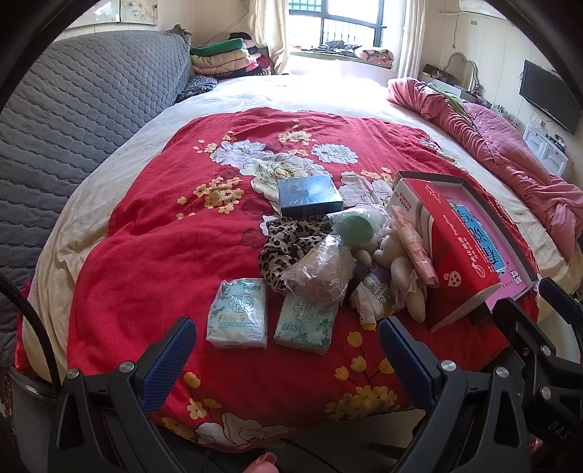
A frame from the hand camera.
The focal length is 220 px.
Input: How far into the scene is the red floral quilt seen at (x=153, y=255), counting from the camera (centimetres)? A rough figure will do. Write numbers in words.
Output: Twenty-seven centimetres
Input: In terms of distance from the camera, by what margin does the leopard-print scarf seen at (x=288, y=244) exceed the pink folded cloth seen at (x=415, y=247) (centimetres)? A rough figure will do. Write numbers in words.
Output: Four centimetres
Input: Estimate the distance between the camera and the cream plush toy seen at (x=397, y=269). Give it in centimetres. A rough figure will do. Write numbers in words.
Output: Twenty-one centimetres
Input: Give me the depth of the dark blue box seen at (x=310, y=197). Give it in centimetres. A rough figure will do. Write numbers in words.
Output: Twenty-seven centimetres
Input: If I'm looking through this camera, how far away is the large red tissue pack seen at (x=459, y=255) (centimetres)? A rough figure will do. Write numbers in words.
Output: Eighteen centimetres
